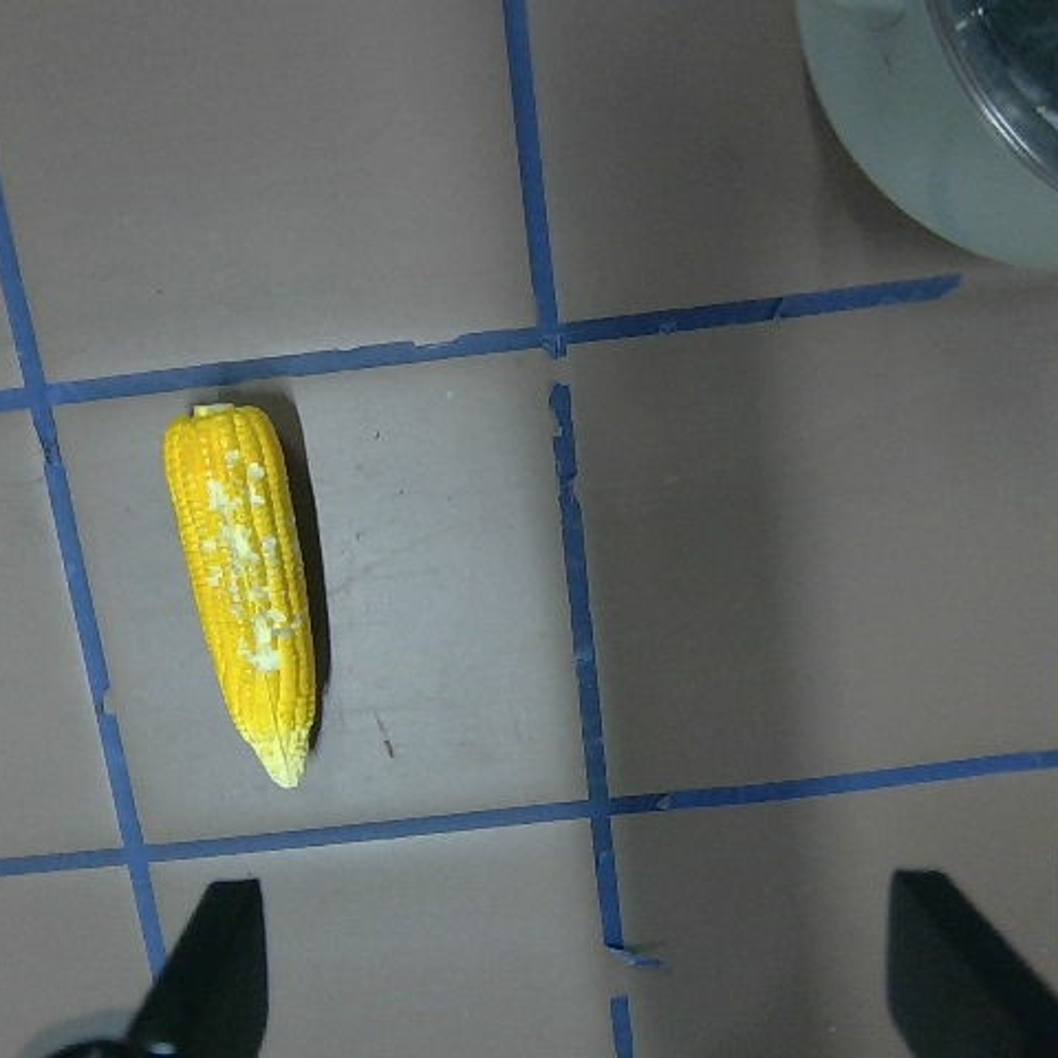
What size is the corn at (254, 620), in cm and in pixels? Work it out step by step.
Real span: about 18.3 cm
Endpoints: (212, 406), (288, 786)
Span in pixels = sqrt((288 - 212)^2 + (786 - 406)^2) = 388 px
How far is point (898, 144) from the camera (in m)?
0.373
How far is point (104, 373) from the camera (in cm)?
46.8
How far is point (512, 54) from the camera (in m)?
0.435
